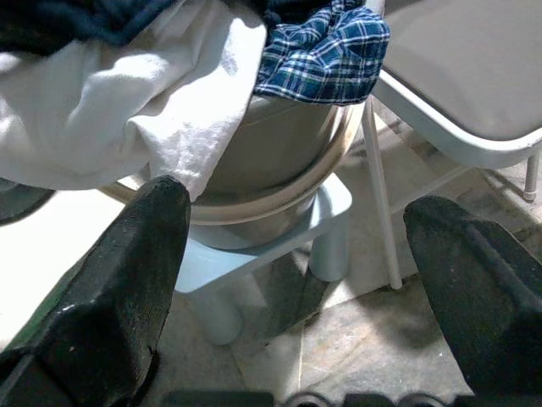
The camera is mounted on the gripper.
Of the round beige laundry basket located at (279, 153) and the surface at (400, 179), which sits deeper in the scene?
The surface at (400, 179).
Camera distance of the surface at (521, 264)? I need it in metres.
0.065 m.
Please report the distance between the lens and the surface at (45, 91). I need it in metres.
0.176 m.
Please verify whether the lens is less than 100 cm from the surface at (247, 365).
Yes.
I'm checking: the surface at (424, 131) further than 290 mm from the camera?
Yes.
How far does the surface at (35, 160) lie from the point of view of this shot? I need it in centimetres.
19.1 cm.
